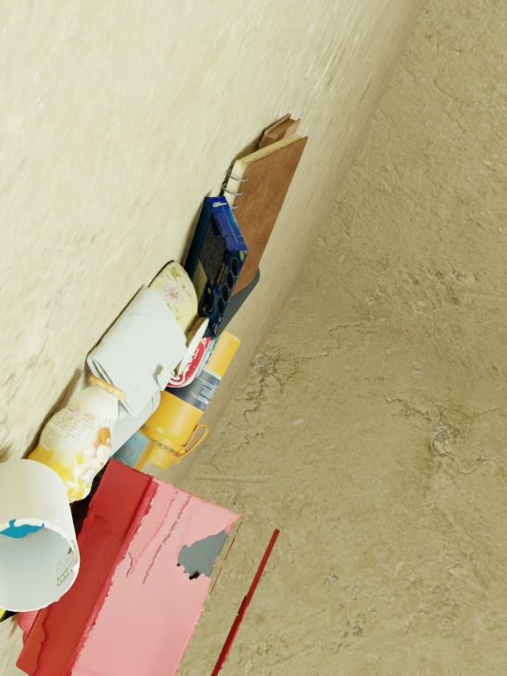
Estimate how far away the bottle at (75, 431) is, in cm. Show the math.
Edge pixels: (123, 393), (66, 492)
Physical size parallel to the image plane ≈ 10.0 cm
Apparent size = √((123 − 66)² + (492 − 393)²) = 114 px
Focal length ≈ 860 px
Distance from the camera = focal length × physical size ÷ apparent size = 860 × 10.0 ÷ 114 = 75.4 cm
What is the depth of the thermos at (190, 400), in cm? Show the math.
Edge pixels: (234, 335), (154, 464)
Physical size parallel to the image plane ≈ 23.5 cm
Apparent size = √((234 − 154)² + (464 − 335)²) = 152 px
Distance from the camera = focal length × physical size ÷ apparent size = 860 × 23.5 ÷ 152 = 133.0 cm
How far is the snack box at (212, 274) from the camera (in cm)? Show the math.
Edge pixels: (222, 196), (210, 336)
Physical size parallel to the image plane ≈ 15.6 cm
Apparent size = √((222 − 210)² + (336 − 196)²) = 141 px
Distance from the camera = focal length × physical size ÷ apparent size = 860 × 15.6 ÷ 141 = 95.1 cm
